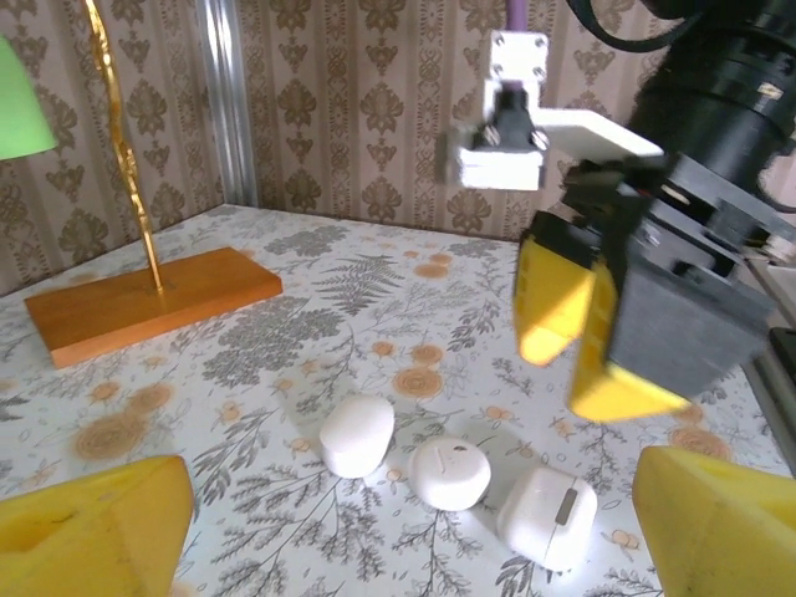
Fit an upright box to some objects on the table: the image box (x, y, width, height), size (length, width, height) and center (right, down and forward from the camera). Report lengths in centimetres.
1. white earbud case: [496, 466, 101, 106]; [5.1, 4.4, 2.2]; [8.2, 12.1, 26.0] cm

